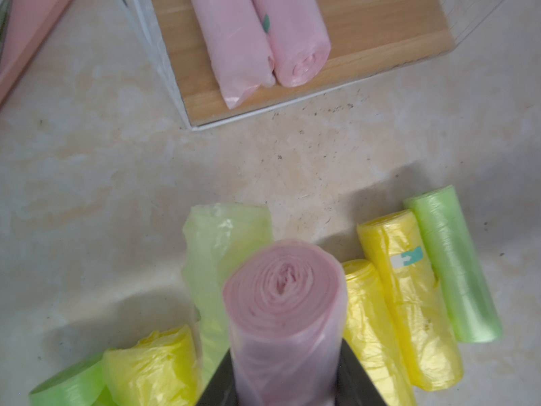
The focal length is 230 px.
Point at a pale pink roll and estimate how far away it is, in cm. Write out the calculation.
Pixel: (240, 52)
Opposite edges: (209, 55), (266, 37)
Apparent size = sqrt((266 - 209)^2 + (55 - 37)^2) = 60 px
True size ≈ 4.5 cm
Depth = focal length * true size / apparent size = 230 * 4.5 / 60 = 17.2 cm
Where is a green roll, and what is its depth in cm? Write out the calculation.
Pixel: (436, 209)
Opposite edges: (436, 274), (478, 259)
Apparent size = sqrt((478 - 436)^2 + (274 - 259)^2) = 45 px
True size ≈ 3.8 cm
Depth = focal length * true size / apparent size = 230 * 3.8 / 45 = 19.4 cm
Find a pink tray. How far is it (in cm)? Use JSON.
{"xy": [35, 16], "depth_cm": 19.6}
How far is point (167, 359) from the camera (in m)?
0.155
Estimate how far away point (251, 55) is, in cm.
16.9
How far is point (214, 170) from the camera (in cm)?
21.1
